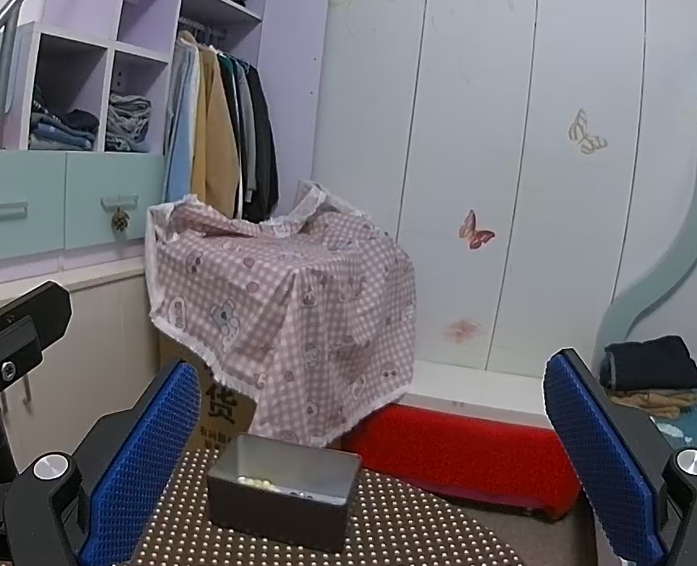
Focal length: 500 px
Q: Guess how far the point at (498,312) is from the lens. Report lengths in m. A rough figure will do.
A: 1.7
Q: I'm trying to figure out if the point at (694,487) or the point at (479,39) is closer to the camera. Which?
A: point at (694,487)
Q: Does the point at (171,344) fall at a range of less than 3 meters from the camera?
A: yep
Q: Give me the range from the camera to the point at (534,161). Report lengths in m. A rough figure will do.
A: 1.6
